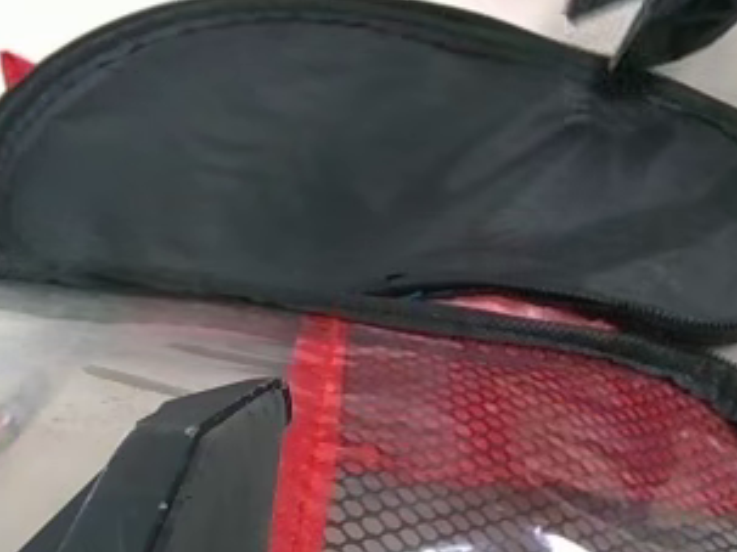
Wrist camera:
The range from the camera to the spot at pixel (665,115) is 0.32 m.
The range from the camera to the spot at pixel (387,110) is 0.34 m.
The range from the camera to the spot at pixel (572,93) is 0.34 m.
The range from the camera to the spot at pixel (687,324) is 0.23 m.
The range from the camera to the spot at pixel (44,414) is 0.25 m.
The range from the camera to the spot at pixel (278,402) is 0.10 m.
